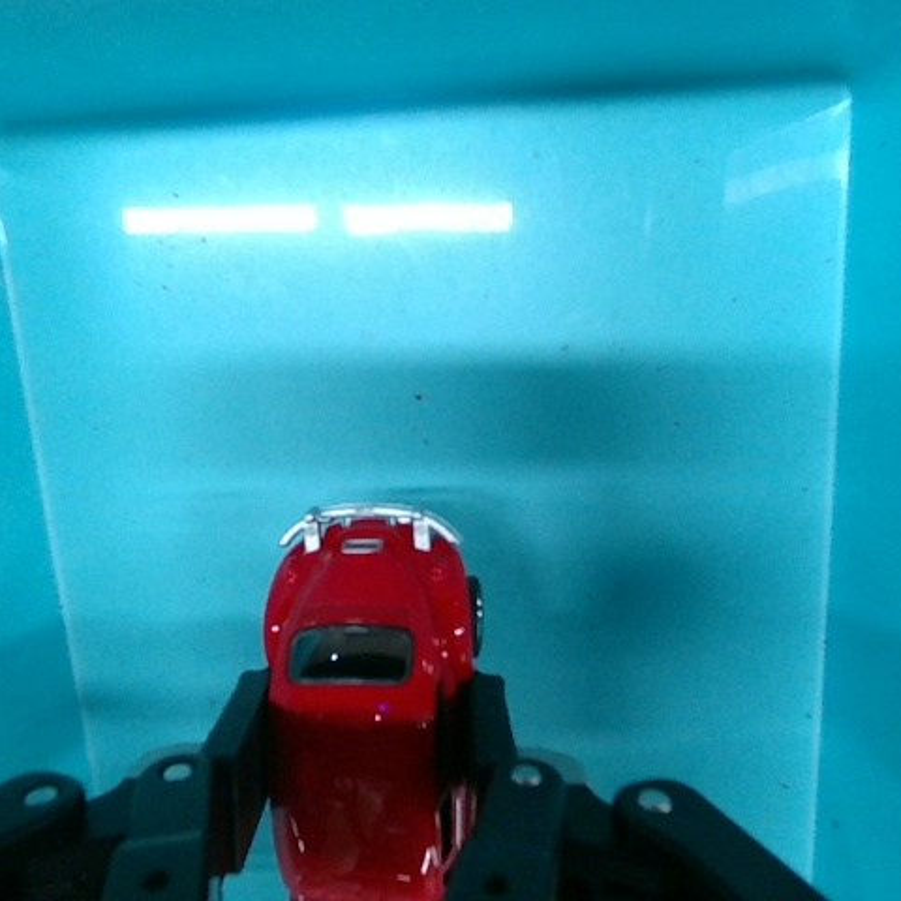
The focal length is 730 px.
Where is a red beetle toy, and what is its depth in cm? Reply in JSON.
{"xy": [365, 639], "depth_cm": 13.6}
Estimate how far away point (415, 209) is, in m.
0.19
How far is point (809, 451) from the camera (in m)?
0.20
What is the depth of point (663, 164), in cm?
18.3
